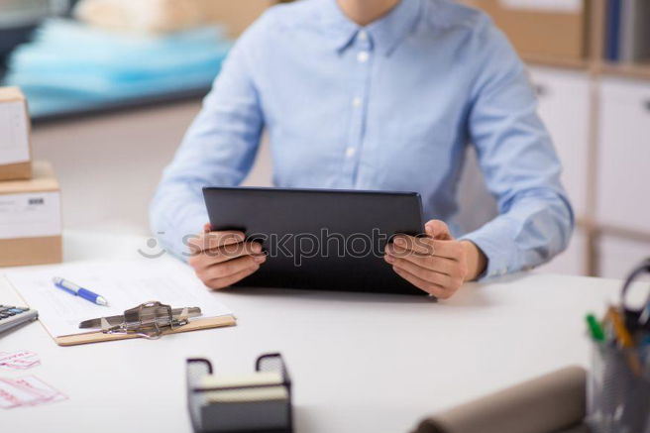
Longest side of the clipboard clip near column 144, row 320 — how long? Give it in m. 0.16 meters
Tell me: the clipboard clip near column 144, row 320 or the rolled gray paper near column 504, row 417, which is nearer the camera? the rolled gray paper
How long is the tablet computer near column 320, row 235 in actual size? Give it in m. 0.28 meters
